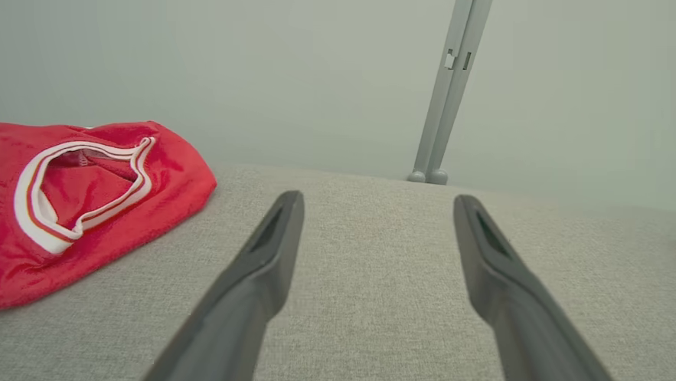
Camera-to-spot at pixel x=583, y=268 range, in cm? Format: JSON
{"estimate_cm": 35}

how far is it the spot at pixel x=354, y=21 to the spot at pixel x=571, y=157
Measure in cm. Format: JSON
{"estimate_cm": 57}

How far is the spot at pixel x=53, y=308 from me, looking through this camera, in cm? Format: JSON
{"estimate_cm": 24}

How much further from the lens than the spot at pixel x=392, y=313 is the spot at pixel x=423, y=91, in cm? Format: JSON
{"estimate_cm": 44}

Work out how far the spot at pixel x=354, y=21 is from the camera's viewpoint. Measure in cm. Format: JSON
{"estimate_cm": 64}

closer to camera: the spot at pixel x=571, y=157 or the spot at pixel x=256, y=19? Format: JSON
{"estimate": "spot at pixel x=256, y=19"}

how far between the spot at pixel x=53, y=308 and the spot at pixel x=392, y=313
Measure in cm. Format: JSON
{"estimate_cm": 22}

